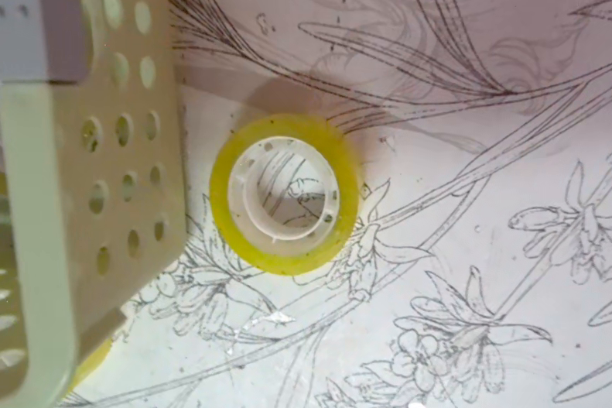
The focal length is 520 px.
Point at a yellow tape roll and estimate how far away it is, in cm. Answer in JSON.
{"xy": [282, 142], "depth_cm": 17.0}
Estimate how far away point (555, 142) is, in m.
0.171
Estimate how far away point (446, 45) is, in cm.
16.8
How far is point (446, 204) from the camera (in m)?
0.178
